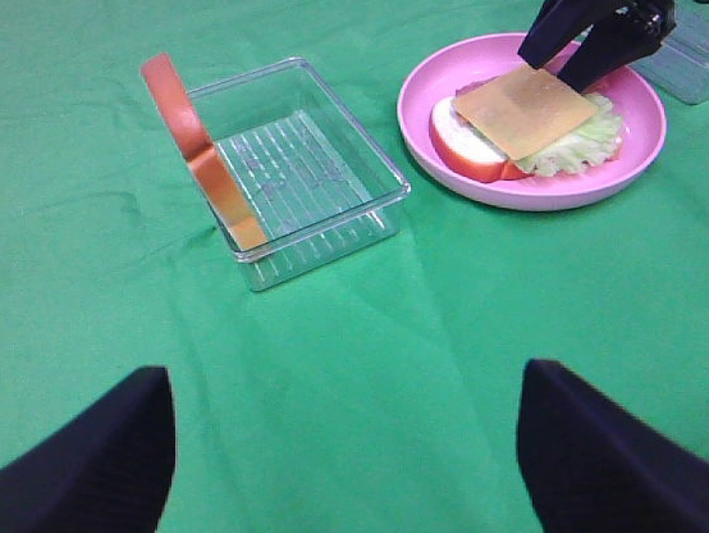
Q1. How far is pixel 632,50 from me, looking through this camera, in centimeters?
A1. 47.9 centimeters

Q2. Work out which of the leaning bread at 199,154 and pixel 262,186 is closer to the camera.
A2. the leaning bread at 199,154

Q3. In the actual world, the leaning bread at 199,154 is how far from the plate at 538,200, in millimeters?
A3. 243 millimeters

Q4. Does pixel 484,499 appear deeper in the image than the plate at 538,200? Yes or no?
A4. no

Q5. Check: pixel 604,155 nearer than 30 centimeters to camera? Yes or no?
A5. no

